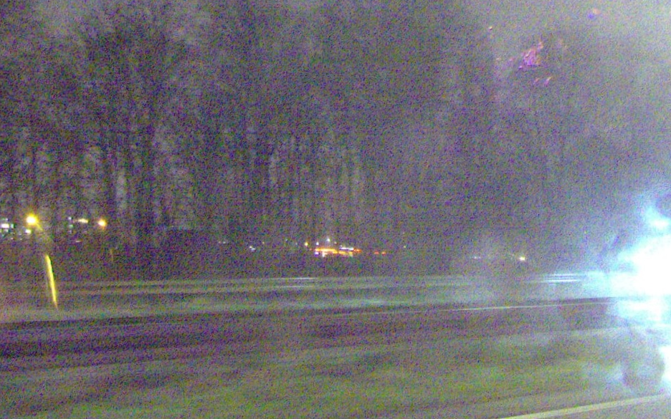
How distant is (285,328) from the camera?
650 cm

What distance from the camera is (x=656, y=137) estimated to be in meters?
33.1

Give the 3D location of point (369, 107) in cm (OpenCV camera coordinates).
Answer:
(122, -350, 2519)

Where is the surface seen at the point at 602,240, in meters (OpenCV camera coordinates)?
(10.87, 1.20, 28.45)

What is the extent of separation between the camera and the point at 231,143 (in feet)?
82.3

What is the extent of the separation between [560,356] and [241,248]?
16.3 m

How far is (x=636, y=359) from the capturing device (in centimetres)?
808

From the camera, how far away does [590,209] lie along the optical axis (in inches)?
1151

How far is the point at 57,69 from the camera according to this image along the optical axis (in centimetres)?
3011

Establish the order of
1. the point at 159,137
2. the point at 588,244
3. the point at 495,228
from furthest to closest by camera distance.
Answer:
the point at 159,137 → the point at 588,244 → the point at 495,228

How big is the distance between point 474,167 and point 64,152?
1865 centimetres

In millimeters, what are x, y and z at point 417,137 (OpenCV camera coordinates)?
(2795, -2352, 24043)

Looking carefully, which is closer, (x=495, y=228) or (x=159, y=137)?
(x=495, y=228)

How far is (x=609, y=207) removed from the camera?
1142 inches

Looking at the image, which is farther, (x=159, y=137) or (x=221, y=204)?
(x=159, y=137)

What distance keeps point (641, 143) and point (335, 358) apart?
32.3 m

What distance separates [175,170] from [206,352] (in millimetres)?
18299

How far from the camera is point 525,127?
36348 millimetres

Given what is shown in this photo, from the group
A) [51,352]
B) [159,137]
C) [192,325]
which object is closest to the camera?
[51,352]

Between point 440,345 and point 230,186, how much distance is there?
55.2 feet

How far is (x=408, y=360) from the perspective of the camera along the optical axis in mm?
7293

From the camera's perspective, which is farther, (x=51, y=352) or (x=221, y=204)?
(x=221, y=204)

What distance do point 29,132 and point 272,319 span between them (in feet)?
76.7
